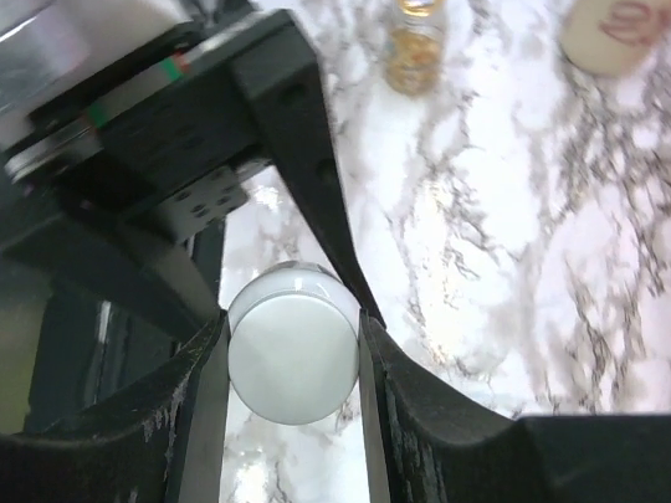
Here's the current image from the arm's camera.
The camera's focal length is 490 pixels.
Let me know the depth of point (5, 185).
46.5 cm

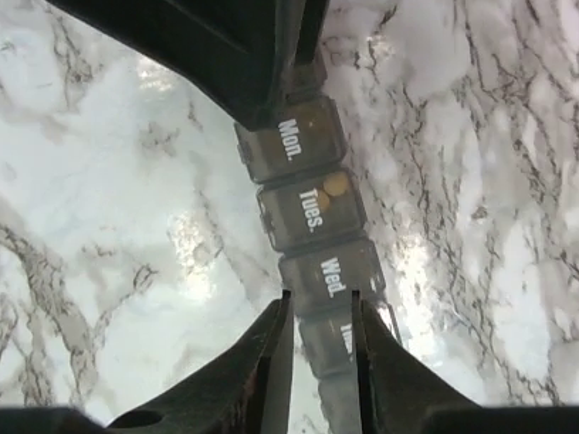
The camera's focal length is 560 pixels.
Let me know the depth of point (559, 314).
24.2 cm

